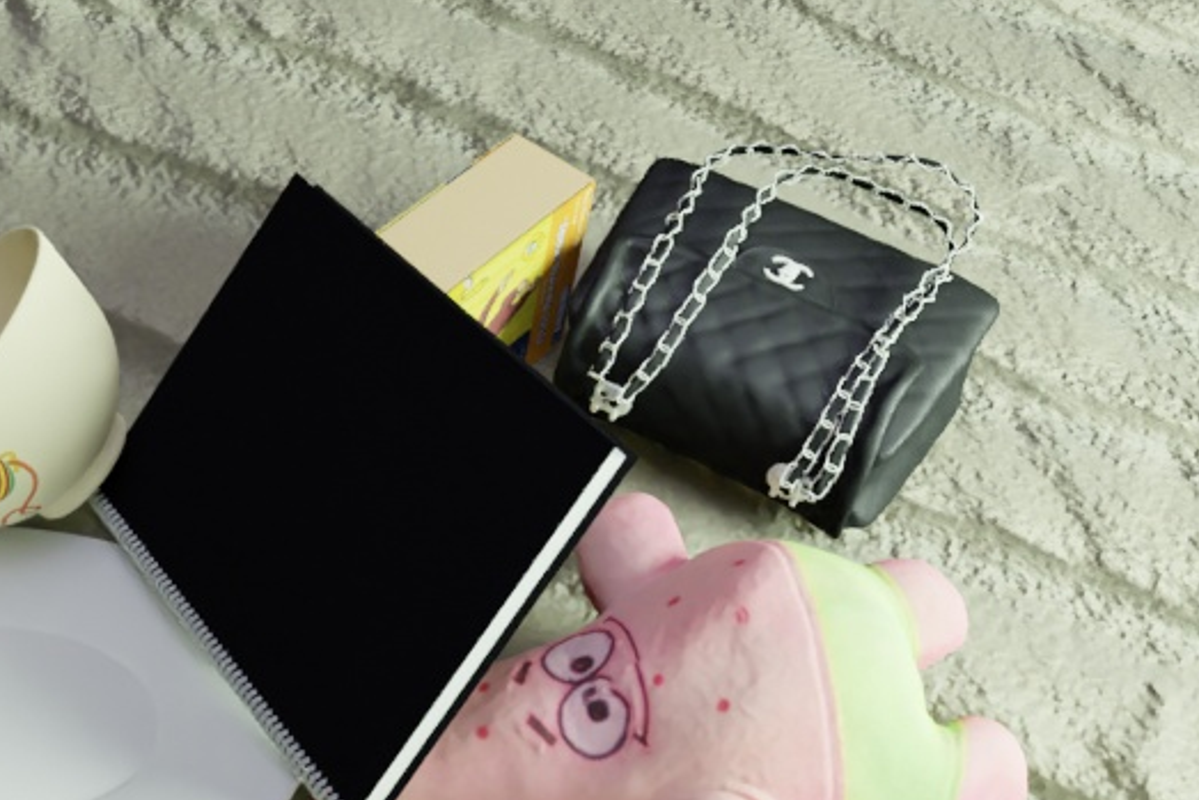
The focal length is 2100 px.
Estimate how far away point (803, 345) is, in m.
0.76
